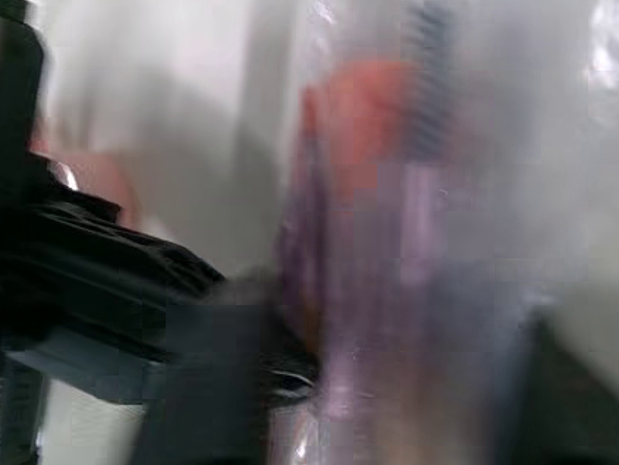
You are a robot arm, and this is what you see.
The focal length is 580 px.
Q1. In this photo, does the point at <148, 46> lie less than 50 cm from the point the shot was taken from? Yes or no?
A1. yes

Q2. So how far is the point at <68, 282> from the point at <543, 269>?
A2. 8.9 cm

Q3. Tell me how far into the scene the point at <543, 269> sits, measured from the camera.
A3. 8.6 cm

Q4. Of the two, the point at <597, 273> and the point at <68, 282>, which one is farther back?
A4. the point at <68, 282>

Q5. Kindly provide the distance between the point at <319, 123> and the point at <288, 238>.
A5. 2.2 cm

